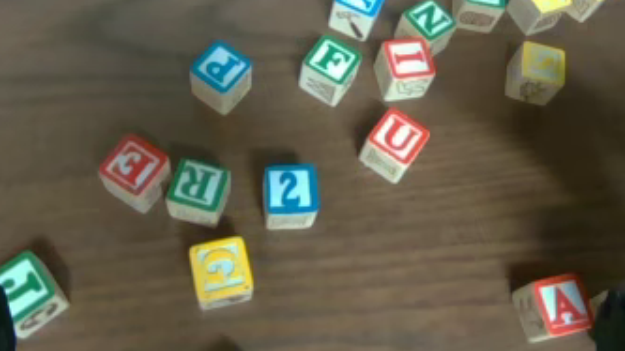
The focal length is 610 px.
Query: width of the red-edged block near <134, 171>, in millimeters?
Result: 37 mm
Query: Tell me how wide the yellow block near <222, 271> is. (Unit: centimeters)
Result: 3.0 cm
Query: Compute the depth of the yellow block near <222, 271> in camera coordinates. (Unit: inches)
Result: 12.9 in
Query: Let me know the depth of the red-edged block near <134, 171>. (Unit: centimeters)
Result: 35.0 cm
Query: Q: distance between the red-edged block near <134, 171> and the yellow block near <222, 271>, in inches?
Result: 3.0 in
